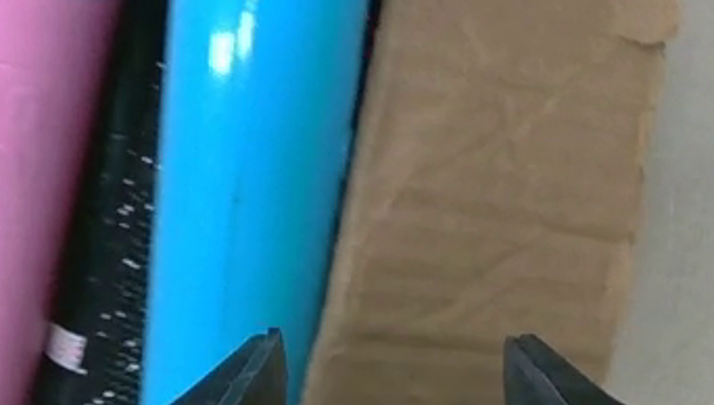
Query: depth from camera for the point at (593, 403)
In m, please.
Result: I'd estimate 0.103 metres.
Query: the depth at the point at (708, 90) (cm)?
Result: I'd say 26.9 centimetres.
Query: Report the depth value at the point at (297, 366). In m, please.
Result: Depth: 0.168 metres.
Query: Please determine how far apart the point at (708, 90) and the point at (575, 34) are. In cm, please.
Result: approx 11.2 centimetres
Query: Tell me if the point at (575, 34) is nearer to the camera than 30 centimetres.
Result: yes
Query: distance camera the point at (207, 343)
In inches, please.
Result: Maybe 6.4 inches.
